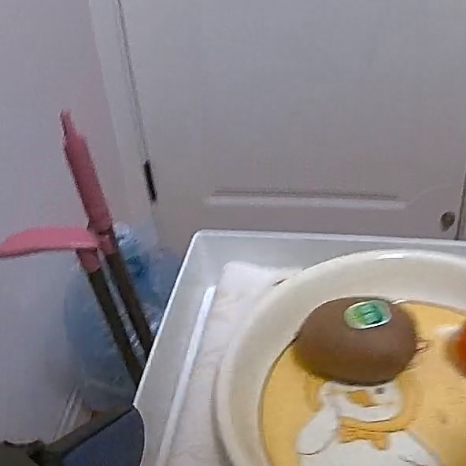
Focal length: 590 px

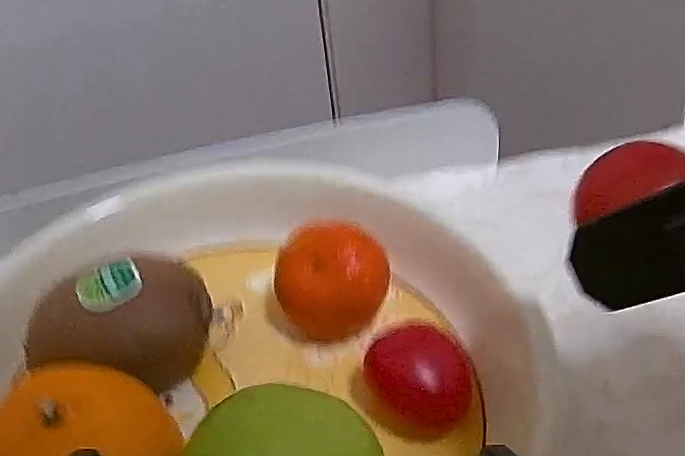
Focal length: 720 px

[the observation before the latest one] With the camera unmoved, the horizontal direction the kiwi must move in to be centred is left.
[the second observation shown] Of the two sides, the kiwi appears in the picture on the left.
